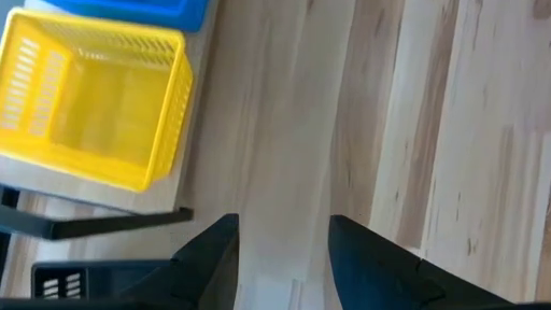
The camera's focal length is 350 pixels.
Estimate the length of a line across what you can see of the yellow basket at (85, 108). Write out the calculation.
Actual span ≈ 11.8 cm
Endpoints: (68, 172), (109, 20)
Apparent span = sqrt((109 - 68)^2 + (172 - 20)^2) = 157 px
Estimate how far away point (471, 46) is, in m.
0.298
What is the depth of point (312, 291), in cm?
30.9
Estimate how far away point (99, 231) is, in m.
0.194
